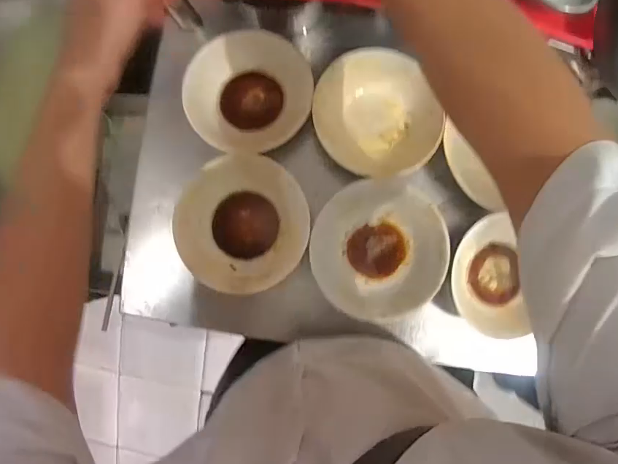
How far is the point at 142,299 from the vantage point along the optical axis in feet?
2.901

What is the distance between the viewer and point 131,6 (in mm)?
278

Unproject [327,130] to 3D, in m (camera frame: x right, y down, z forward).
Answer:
(0.022, -0.117, 0.510)

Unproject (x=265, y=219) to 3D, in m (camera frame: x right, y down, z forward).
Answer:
(-0.053, -0.015, 0.553)

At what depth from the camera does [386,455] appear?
0.757 feet

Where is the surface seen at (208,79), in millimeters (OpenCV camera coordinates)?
(-120, -189, 522)

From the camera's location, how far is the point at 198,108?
1.700ft

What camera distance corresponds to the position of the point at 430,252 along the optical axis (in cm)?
51.5

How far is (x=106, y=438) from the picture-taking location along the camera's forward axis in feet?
4.585

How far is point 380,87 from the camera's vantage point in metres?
0.546

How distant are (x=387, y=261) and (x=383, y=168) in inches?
4.37

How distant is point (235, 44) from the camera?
523 mm

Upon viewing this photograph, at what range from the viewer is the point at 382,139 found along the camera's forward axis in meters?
0.548
